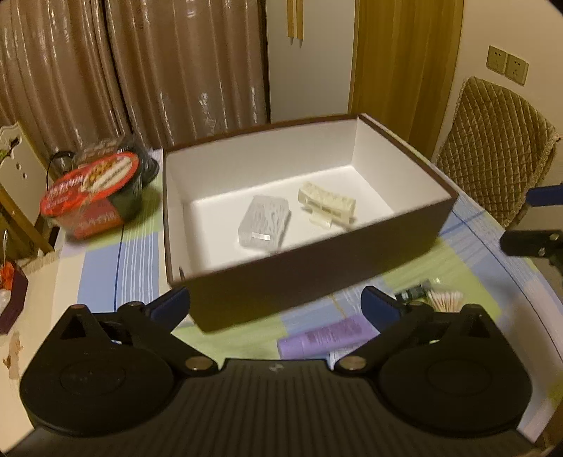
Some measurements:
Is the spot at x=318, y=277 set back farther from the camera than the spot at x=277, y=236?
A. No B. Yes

A.

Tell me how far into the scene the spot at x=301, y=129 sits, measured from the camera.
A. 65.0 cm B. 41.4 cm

B.

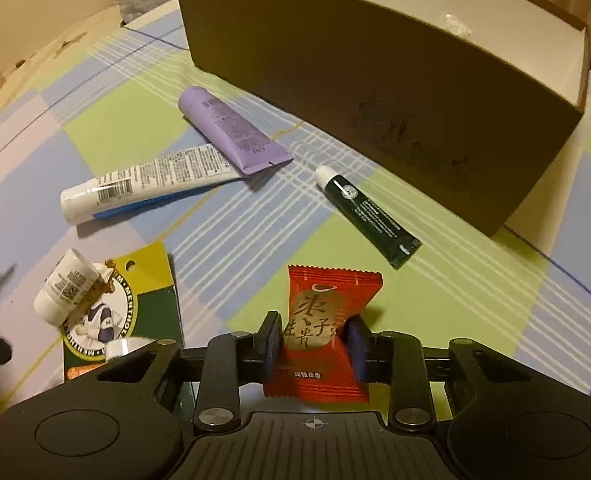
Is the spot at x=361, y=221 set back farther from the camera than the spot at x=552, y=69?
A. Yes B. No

B.

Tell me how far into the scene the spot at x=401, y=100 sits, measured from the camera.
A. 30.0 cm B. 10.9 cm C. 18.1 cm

C.

